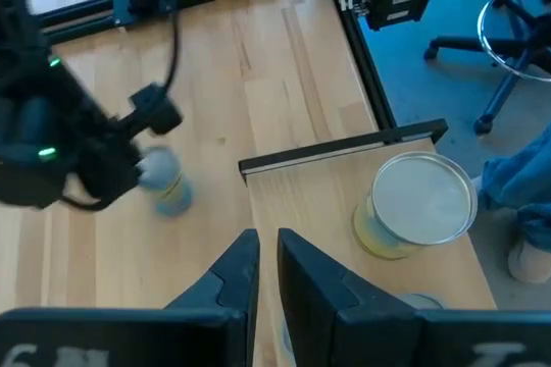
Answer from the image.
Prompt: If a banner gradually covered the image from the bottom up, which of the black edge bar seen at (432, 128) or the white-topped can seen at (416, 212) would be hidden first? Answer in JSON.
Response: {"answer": "the white-topped can"}

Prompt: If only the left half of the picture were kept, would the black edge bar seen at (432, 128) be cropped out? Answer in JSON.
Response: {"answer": "yes"}

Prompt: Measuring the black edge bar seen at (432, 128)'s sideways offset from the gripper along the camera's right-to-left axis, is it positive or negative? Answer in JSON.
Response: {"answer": "negative"}

